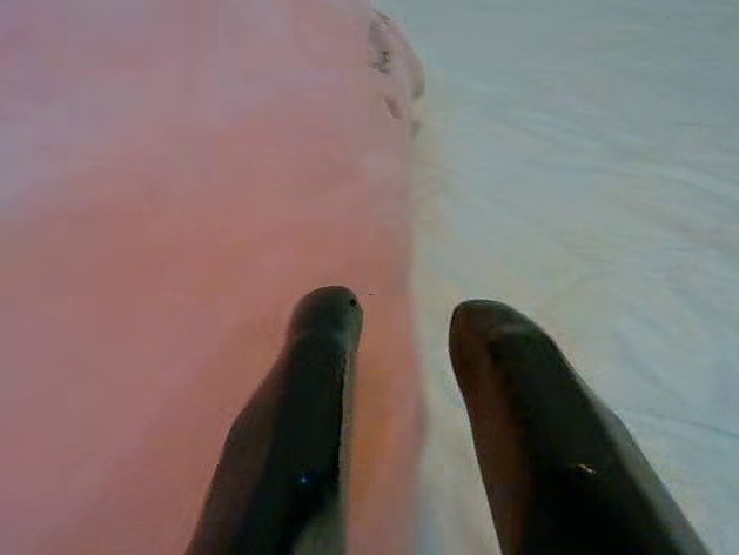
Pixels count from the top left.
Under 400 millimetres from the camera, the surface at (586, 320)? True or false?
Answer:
true
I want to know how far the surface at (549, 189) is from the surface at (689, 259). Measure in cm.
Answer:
approx. 8.6 centimetres
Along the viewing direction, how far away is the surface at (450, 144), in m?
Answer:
approx. 0.334 metres
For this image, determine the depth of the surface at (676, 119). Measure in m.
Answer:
approx. 0.379 metres
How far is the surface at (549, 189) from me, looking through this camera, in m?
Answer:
approx. 0.301 metres
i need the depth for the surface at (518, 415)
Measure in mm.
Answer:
approx. 66 millimetres
